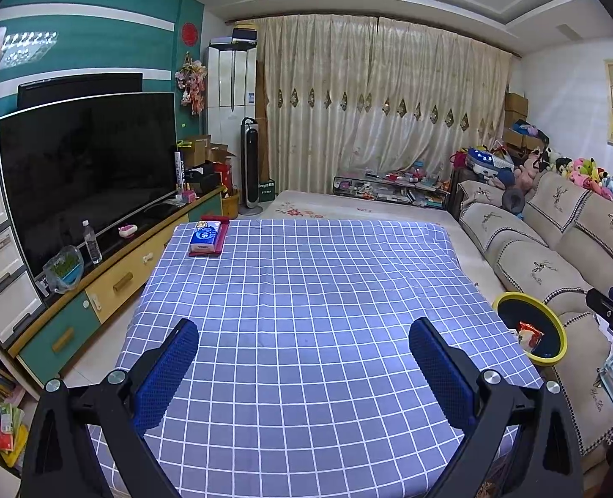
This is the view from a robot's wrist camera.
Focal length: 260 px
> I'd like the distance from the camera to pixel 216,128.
228.5 centimeters
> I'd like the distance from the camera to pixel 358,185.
271.5 centimeters
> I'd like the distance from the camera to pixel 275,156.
292.2 centimeters
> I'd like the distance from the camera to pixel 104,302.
105.5 centimeters
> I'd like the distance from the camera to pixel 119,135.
122.6 centimeters
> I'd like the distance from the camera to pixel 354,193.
266.6 centimeters
